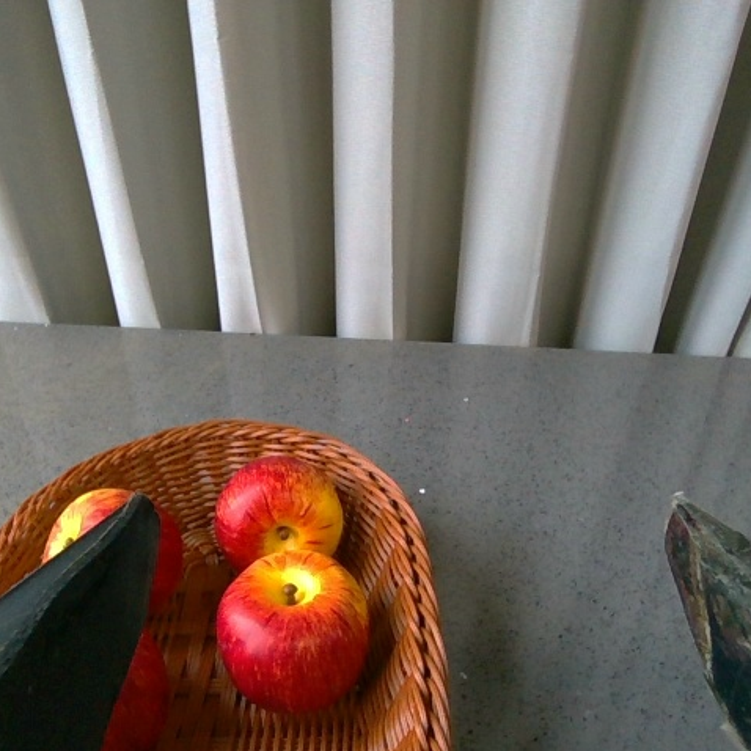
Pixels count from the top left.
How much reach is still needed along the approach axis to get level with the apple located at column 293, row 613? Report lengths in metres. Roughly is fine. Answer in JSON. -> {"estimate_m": 0.11}
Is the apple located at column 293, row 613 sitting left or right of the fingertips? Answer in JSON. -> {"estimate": "left"}
